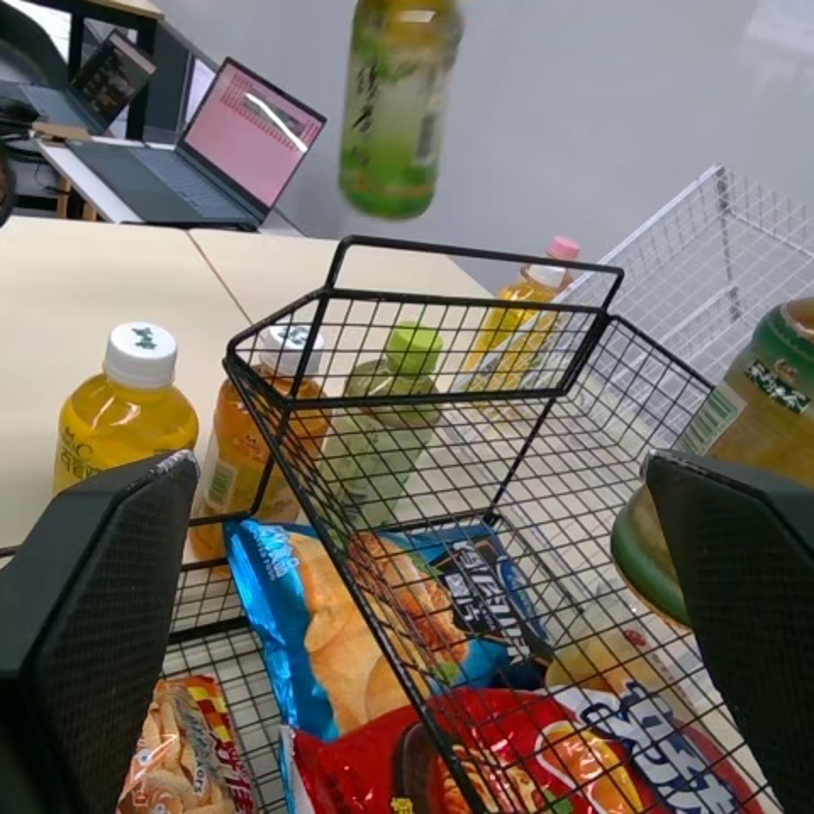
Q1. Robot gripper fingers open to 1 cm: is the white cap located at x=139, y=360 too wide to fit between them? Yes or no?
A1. Yes.

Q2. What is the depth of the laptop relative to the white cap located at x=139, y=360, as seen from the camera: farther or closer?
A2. farther

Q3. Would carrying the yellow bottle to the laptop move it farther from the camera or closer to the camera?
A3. farther

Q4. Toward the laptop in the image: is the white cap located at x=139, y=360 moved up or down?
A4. up

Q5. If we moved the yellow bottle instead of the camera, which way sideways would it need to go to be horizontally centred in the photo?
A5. right

